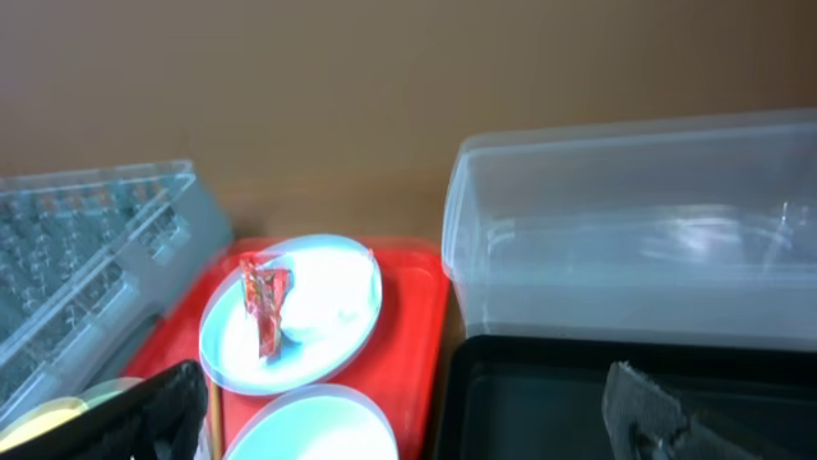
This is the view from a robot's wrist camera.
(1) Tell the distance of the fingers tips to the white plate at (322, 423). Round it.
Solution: Around 23 centimeters to the white plate at (322, 423).
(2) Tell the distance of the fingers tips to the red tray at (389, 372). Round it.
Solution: Around 27 centimeters to the red tray at (389, 372).
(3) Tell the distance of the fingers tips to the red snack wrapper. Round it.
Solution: Around 39 centimeters to the red snack wrapper.
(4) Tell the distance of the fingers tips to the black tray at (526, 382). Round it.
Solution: Around 26 centimeters to the black tray at (526, 382).
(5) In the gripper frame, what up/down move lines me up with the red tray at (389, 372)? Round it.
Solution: You'd move 19 centimeters down.
